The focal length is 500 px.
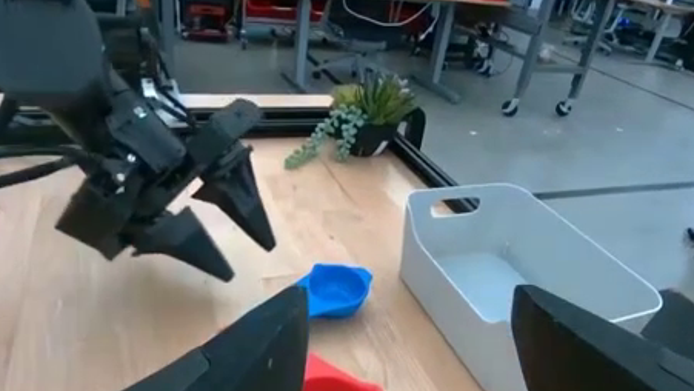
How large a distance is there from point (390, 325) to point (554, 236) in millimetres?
174

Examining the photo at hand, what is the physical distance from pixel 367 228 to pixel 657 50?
6.103m

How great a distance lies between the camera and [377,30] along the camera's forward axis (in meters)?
3.555

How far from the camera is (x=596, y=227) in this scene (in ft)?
7.625

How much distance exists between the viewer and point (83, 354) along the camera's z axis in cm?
34.8

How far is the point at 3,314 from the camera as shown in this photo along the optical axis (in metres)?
0.371

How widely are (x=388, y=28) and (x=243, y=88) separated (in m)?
1.116

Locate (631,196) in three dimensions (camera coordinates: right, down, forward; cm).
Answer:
(155.5, 0.5, 267.1)

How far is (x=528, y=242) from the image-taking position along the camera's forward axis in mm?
482

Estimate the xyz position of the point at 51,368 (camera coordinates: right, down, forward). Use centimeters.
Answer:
(-20.0, 11.7, 33.5)

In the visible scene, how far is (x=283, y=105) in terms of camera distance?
832 mm

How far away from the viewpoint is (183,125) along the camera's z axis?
2.195ft

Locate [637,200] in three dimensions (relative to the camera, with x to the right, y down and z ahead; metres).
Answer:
(1.572, 0.029, 2.640)

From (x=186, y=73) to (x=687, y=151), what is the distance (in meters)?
3.472

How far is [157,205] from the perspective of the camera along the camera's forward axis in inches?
14.74

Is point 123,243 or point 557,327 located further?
point 123,243

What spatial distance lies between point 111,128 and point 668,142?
4.051m

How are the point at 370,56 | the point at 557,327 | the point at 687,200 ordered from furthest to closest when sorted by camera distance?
the point at 370,56 → the point at 687,200 → the point at 557,327

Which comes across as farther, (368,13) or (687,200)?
(368,13)

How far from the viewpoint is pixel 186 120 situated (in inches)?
26.30

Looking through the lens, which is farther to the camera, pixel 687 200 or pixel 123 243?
pixel 687 200

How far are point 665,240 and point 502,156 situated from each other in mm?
961

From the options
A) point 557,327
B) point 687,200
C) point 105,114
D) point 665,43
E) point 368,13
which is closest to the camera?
point 557,327
